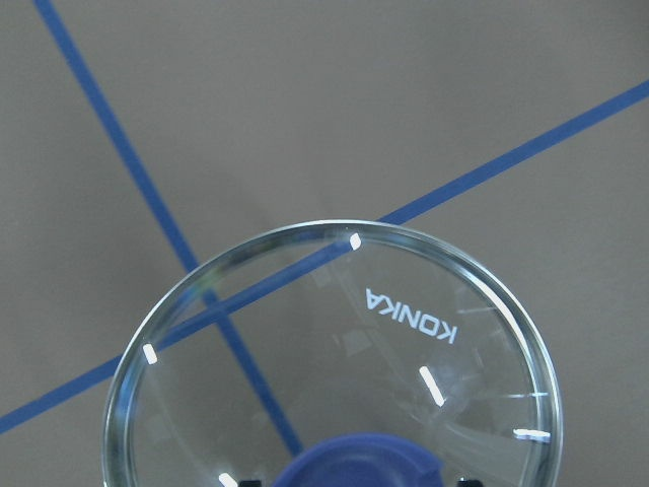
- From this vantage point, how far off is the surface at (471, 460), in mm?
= 228
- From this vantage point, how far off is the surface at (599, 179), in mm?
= 322
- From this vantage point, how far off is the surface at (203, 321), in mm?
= 303
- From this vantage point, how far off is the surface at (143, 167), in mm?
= 309
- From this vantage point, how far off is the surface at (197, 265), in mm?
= 315
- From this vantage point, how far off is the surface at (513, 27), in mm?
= 313
